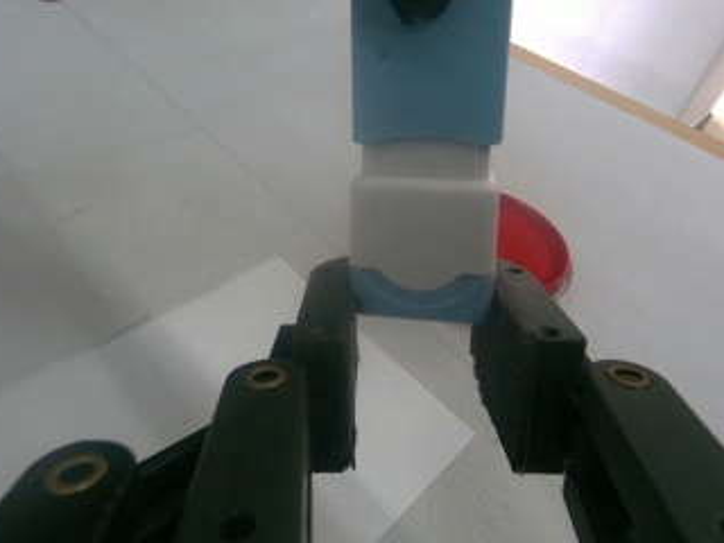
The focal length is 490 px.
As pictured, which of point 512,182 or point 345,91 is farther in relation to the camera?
point 345,91

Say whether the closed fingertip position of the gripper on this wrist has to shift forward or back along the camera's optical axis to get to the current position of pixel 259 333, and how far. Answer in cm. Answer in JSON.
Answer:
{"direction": "forward", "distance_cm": 6.4}

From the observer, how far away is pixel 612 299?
218 mm

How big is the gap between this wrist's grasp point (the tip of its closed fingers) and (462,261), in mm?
29

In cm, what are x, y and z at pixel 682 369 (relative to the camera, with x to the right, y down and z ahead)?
(12.8, 3.9, 19.3)

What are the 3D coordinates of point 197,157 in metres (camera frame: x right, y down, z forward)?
(-0.082, -0.058, 0.249)

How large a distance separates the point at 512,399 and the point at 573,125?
1.037 feet

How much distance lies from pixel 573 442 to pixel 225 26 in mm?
393

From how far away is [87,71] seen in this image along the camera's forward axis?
0.295 metres

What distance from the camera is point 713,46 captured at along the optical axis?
50.63 inches

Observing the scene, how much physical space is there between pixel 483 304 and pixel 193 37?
347mm

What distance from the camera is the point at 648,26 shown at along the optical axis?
1354mm

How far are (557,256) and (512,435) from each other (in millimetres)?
151

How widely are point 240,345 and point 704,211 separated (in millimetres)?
277

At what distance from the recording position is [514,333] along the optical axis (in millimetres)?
78

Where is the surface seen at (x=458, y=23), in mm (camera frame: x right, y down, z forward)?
(14, -35, 70)

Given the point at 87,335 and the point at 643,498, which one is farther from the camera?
the point at 87,335

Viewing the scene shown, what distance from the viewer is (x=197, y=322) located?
0.576 feet

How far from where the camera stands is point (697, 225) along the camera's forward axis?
0.273 m

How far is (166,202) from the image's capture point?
22.0cm

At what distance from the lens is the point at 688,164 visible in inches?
12.85

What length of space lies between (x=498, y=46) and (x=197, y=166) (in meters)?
0.200

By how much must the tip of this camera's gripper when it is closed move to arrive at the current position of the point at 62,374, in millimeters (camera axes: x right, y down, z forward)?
(-104, 26, 42)

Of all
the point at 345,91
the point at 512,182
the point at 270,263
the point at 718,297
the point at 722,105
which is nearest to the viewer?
the point at 270,263

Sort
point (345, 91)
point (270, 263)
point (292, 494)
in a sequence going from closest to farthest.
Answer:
point (292, 494)
point (270, 263)
point (345, 91)

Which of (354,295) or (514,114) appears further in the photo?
(514,114)

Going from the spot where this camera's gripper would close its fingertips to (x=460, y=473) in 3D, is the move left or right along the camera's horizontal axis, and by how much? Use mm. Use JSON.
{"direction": "right", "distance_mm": 19}
